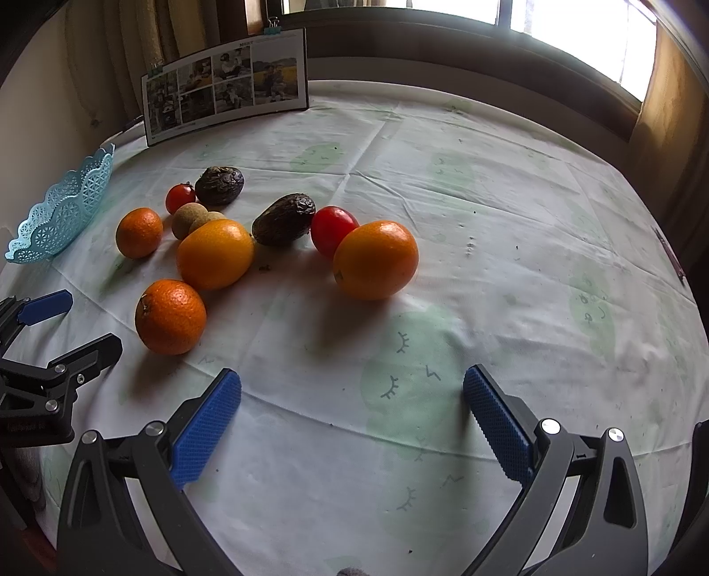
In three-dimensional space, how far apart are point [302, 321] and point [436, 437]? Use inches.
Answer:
It comes to 3.2 in.
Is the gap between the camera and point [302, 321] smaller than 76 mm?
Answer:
no
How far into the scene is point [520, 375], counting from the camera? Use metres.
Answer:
It's roughly 0.109 m from the lens.
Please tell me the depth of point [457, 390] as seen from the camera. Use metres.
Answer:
Roughly 0.107 m from the viewpoint.
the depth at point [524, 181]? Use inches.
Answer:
That's 8.5 in.
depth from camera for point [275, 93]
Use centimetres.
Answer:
I'd say 31.2 cm.
